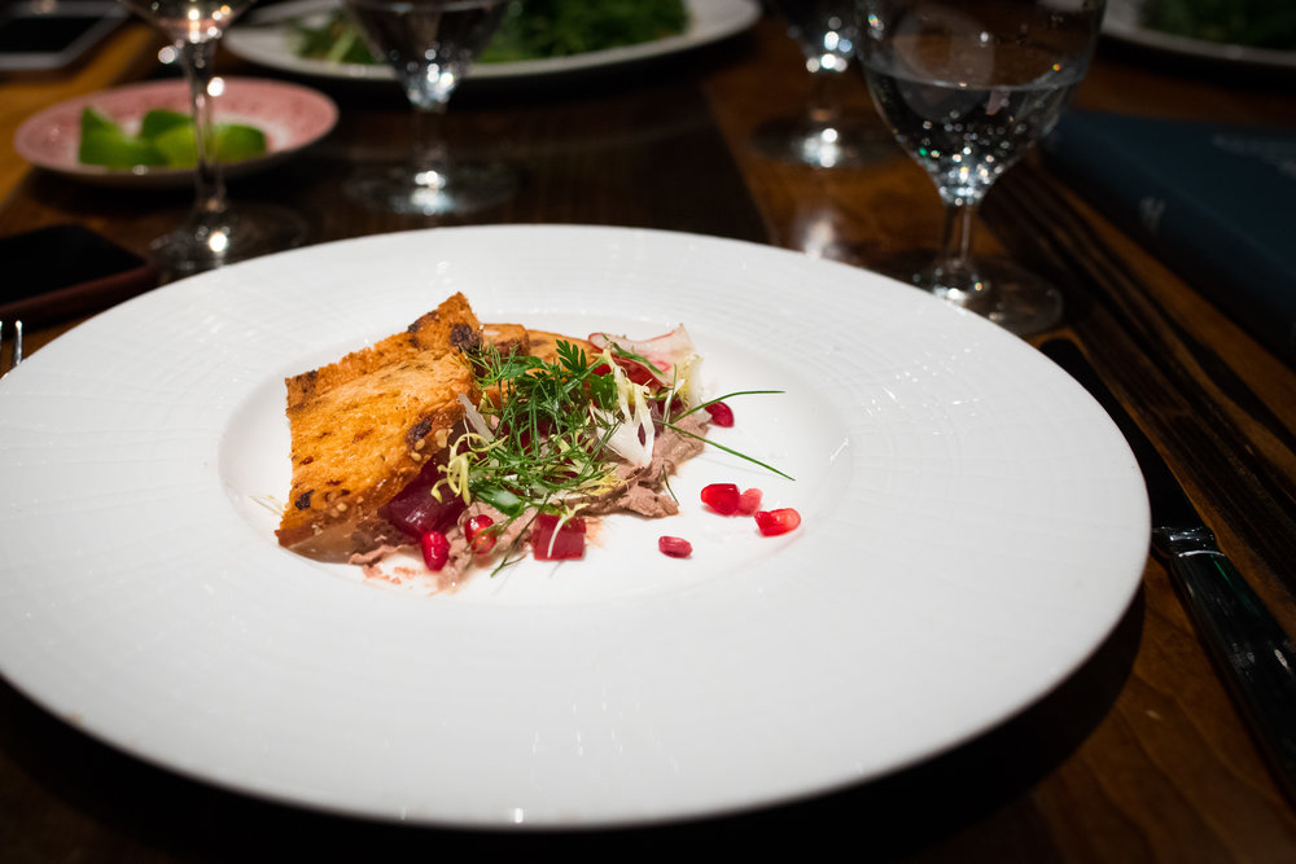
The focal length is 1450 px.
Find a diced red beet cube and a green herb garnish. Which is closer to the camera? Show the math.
Diced red beet cube: at (423, 505), depth ~ 38.6 cm
Green herb garnish: at (565, 429), depth ~ 42.6 cm
Comparison: 38.6 < 42.6
Closer to the camera: diced red beet cube
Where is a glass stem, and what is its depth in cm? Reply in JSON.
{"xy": [204, 126], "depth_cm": 57.1}
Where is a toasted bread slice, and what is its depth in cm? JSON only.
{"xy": [376, 426], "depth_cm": 39.6}
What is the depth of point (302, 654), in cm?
32.1
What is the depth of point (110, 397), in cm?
40.0
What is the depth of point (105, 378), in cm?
40.6
